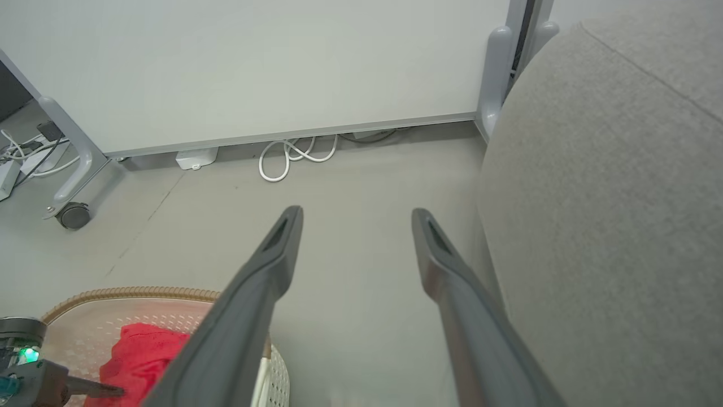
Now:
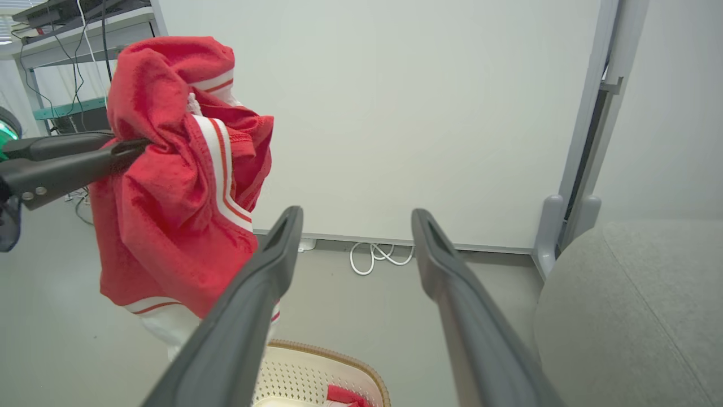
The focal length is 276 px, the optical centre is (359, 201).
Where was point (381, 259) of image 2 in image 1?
[298, 159]
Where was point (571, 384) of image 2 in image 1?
[532, 272]
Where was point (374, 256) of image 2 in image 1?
[289, 157]
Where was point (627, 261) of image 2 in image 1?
[635, 45]
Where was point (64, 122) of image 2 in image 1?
out of view
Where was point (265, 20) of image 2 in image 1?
out of view
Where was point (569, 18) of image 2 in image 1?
out of view
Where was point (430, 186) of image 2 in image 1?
[334, 37]
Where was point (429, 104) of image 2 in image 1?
out of view
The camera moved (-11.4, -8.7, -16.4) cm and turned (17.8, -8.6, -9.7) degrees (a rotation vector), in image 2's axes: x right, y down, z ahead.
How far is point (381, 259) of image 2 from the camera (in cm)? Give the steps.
Same point in image 1: (298, 159)
Lens distortion: small
Corrected for the turn = (298, 159) rotated by (-17.8, 8.6, 9.7) degrees = (341, 239)
Shift in x = 341 - 381 = -40 px
Pixels from centre = 341 - 359 = -18 px
Depth = (focal length × move right - pixels from centre × move ahead) / shift = (276 × (-11.4) - (-18) × (-16.4)) / (-40) = (-3146.4 - 295.2) / (-40) = -3441.6 / (-40) = 86.0 cm
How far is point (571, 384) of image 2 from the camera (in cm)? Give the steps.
Same point in image 1: (532, 272)
Lens distortion: too large to triangulate
Depth ≈ 32.3 cm
